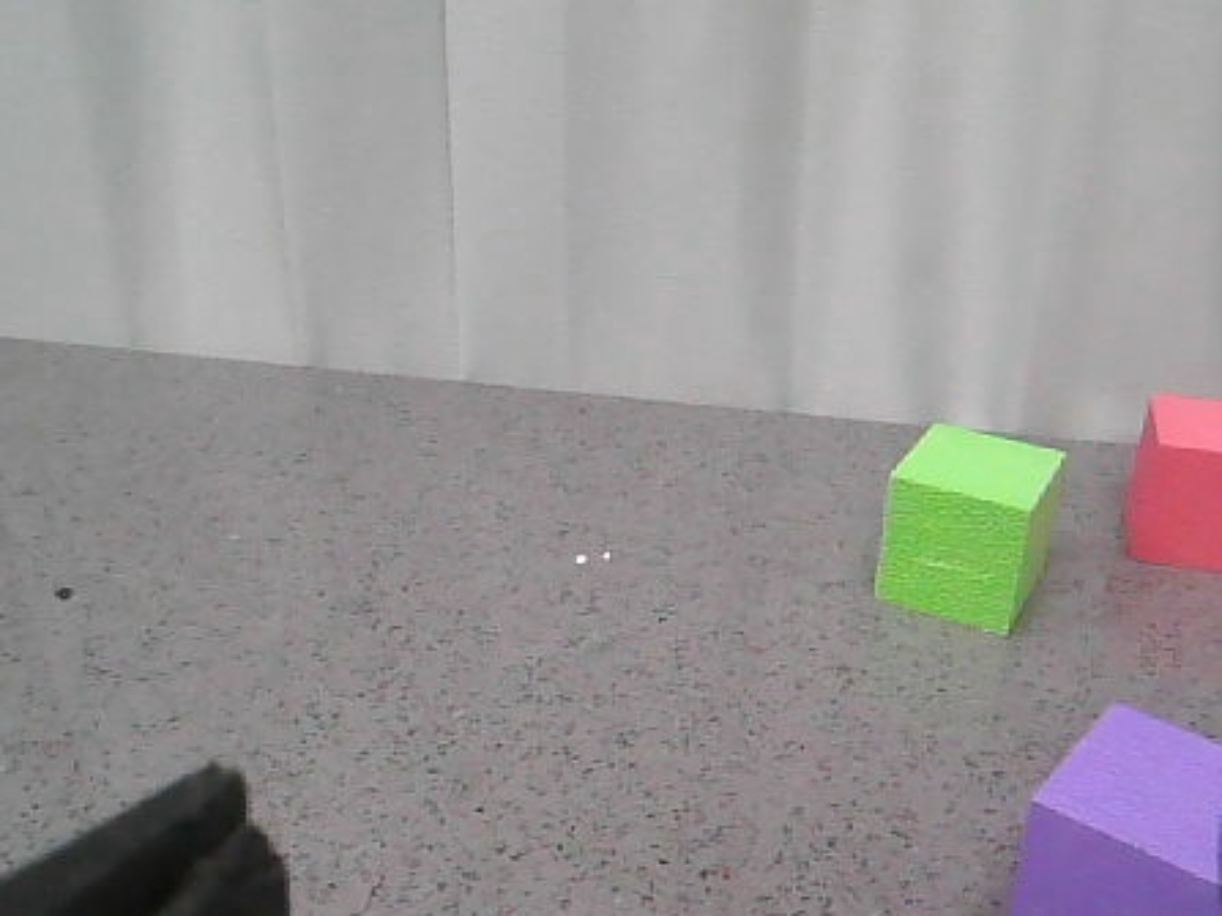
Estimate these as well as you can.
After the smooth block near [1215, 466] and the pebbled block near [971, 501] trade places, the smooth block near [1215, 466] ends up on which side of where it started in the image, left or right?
left
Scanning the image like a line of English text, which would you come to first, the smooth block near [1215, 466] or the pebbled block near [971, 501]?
the pebbled block
